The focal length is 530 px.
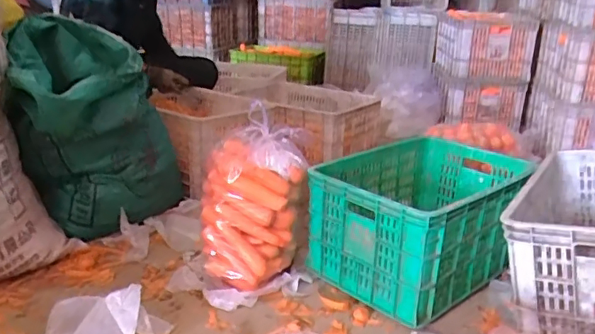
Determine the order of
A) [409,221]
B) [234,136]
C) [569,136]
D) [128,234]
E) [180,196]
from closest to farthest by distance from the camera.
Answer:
[409,221] < [234,136] < [128,234] < [180,196] < [569,136]

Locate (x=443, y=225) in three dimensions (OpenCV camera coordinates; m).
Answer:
(0.282, 0.113, 1.020)

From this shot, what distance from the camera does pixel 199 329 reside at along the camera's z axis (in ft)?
3.48

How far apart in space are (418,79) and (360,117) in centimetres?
110.3

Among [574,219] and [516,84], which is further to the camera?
[516,84]

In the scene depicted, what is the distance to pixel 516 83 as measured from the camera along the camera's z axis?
7.707 feet

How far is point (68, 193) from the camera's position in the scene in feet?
4.51

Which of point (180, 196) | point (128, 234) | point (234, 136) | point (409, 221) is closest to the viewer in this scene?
point (409, 221)

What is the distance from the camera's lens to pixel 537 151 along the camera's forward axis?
2.17 m

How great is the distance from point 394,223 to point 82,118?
753 mm

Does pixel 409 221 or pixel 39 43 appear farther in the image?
pixel 39 43

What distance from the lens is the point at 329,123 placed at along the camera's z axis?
1768mm

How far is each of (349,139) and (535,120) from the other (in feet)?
3.17

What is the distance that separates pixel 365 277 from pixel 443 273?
6.55 inches

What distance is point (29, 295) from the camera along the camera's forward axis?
1.20 meters

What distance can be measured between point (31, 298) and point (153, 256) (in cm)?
27.9

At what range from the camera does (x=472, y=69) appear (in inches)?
93.30

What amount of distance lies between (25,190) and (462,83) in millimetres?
1873

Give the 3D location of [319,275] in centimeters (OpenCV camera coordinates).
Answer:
(5.3, 25.6, 125.2)

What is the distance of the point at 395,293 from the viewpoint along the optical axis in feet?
3.58

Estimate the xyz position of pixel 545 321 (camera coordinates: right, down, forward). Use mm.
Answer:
(464, 290, 990)

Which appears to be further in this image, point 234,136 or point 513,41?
point 513,41

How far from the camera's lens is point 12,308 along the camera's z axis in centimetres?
117.0
